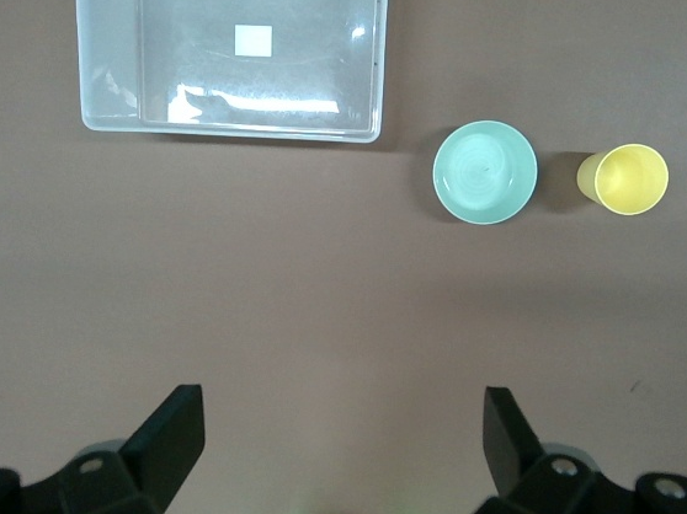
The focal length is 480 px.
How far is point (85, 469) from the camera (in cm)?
10.2
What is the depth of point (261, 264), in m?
0.62
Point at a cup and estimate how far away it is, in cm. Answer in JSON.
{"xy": [630, 178], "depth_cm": 55.7}
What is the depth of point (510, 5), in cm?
55.8
